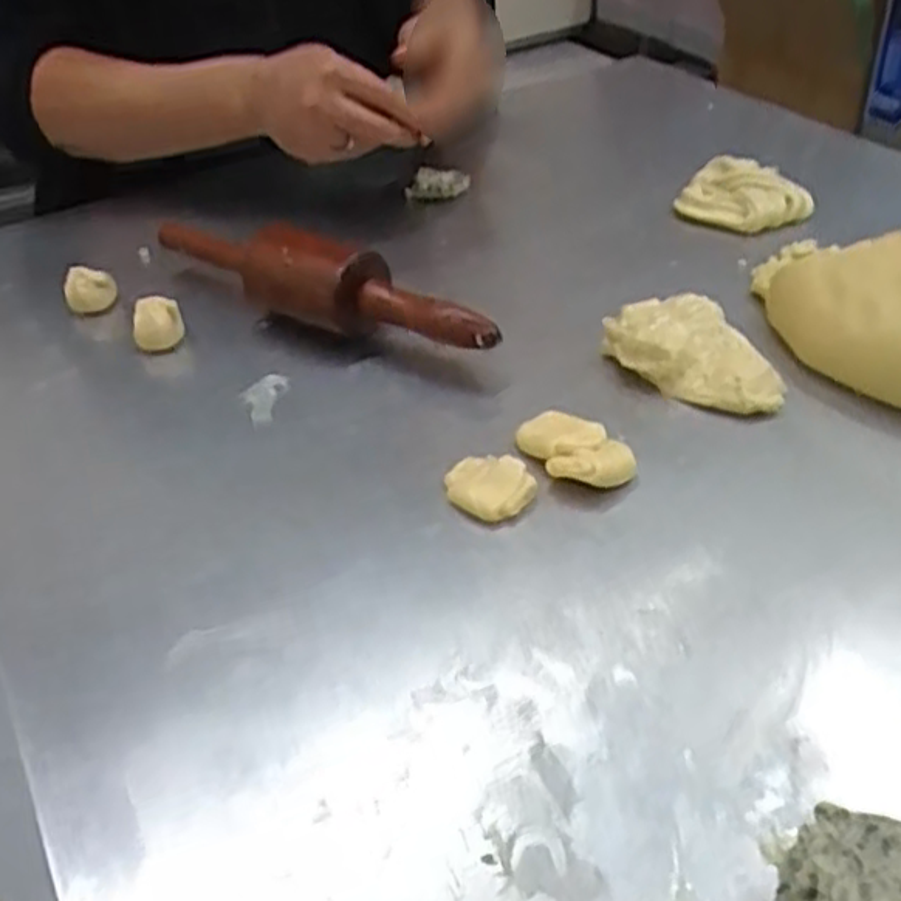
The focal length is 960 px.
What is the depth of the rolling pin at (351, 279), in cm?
66.0
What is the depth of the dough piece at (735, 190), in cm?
77.8
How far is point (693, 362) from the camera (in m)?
0.57
